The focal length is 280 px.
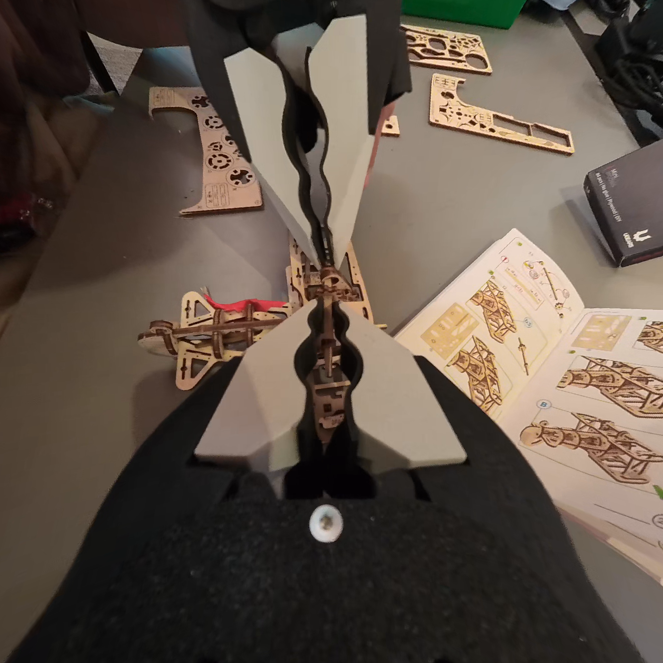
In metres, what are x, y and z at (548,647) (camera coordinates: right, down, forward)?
(0.029, 0.042, 0.037)

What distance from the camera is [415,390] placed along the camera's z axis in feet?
0.269

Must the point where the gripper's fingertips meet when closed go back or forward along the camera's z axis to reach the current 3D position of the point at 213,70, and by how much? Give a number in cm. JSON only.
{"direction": "back", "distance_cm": 2.8}

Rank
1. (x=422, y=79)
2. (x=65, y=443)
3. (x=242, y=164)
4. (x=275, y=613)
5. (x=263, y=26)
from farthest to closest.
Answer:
(x=422, y=79), (x=242, y=164), (x=65, y=443), (x=263, y=26), (x=275, y=613)

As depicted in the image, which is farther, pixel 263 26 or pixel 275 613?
pixel 263 26

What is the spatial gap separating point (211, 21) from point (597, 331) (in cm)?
29.4

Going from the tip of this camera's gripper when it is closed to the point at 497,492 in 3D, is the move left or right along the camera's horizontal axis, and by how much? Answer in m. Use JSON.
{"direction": "right", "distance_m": 0.035}

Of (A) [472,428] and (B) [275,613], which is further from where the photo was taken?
(A) [472,428]

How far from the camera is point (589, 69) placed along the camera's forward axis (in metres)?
0.393

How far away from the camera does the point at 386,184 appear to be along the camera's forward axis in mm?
264

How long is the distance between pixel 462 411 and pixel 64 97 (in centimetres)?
43.7

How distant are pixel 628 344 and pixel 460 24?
1.667ft

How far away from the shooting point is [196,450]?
0.216ft

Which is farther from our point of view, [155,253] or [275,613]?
[155,253]

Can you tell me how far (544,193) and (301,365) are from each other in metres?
0.330

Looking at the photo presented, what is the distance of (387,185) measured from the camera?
0.264 m

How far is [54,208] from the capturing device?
22.9 centimetres

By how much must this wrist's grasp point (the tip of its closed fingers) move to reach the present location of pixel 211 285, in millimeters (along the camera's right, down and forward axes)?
(-88, -19, 53)

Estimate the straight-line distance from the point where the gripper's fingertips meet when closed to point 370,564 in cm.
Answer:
12.0

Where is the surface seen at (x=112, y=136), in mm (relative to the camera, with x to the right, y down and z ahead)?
(-197, -176, 251)

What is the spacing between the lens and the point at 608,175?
9.93 inches

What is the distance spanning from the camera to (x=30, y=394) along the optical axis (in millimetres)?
165

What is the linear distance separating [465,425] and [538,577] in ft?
0.104

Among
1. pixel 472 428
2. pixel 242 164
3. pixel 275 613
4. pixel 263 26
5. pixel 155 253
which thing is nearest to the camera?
pixel 275 613

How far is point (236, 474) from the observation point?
62 millimetres

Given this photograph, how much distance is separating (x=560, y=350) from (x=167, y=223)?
0.318 meters

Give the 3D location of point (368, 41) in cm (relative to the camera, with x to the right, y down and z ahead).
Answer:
(1.5, -11.8, 11.3)
